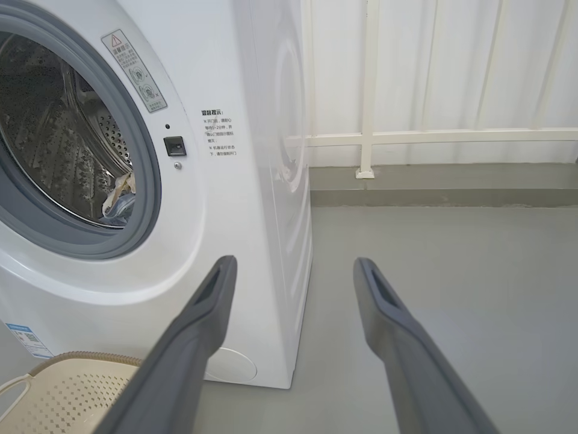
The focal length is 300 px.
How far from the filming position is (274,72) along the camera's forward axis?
35.5 centimetres

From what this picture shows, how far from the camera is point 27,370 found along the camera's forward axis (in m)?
0.596

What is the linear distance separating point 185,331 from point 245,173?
247 millimetres

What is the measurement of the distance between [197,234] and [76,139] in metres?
0.472

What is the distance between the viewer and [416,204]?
1.069 metres

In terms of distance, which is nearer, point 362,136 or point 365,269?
point 365,269

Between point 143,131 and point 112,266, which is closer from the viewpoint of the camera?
point 143,131

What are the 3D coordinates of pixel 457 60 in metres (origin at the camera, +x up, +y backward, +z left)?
(0.516, -0.954, -0.559)

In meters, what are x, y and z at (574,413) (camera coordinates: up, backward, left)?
(-0.313, -0.439, -0.456)

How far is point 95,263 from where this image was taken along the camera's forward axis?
44.1cm

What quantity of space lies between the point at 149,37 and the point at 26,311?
1.783 ft

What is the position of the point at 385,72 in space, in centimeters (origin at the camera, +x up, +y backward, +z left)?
(49.2, -99.9, -33.1)

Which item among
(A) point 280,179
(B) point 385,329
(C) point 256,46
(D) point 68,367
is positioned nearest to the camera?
(B) point 385,329

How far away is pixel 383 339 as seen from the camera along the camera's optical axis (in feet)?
0.248

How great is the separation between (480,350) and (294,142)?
20.86 inches

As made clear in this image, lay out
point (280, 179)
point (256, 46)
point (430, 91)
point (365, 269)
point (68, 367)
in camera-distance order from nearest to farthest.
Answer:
point (365, 269) → point (256, 46) → point (280, 179) → point (68, 367) → point (430, 91)

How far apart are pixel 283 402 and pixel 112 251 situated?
380mm

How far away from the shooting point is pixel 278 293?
408mm

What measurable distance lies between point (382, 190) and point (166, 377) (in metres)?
1.072

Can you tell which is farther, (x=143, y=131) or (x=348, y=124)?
(x=348, y=124)

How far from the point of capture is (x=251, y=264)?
36.8 cm

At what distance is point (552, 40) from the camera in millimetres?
885

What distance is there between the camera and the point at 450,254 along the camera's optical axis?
82.0 cm
